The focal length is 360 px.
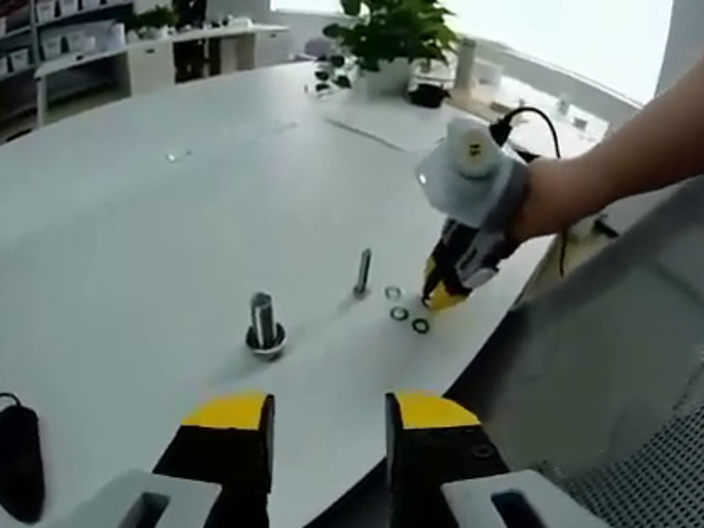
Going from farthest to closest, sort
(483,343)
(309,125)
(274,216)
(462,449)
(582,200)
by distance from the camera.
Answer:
(309,125)
(274,216)
(483,343)
(582,200)
(462,449)

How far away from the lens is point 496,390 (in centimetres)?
32.5

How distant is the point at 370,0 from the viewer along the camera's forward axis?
851mm

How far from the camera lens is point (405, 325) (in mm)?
361

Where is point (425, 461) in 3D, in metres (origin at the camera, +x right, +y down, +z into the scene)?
(0.019, 0.048, 0.076)

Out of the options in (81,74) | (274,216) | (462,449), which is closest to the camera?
(462,449)

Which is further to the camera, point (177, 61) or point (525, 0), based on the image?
point (177, 61)

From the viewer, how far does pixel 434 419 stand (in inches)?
3.71

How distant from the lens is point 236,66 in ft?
10.535

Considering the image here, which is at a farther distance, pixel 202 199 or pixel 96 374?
pixel 202 199

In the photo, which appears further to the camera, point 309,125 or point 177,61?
point 177,61

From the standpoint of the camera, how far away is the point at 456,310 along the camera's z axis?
0.383 m

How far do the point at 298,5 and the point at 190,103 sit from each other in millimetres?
3451

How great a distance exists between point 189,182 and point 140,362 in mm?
338

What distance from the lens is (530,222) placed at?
26.5 cm

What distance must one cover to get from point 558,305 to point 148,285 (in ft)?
1.492

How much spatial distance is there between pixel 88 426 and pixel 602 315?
1.527ft

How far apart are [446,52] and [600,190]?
1.141 metres

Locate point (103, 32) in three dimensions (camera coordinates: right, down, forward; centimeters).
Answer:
(-226.7, -209.8, 214.1)

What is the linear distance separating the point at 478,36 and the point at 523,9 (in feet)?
1.498

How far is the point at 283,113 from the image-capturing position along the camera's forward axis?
802 mm

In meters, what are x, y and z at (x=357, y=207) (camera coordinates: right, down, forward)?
(0.008, -0.082, 0.513)

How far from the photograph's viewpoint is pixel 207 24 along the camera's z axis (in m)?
2.980
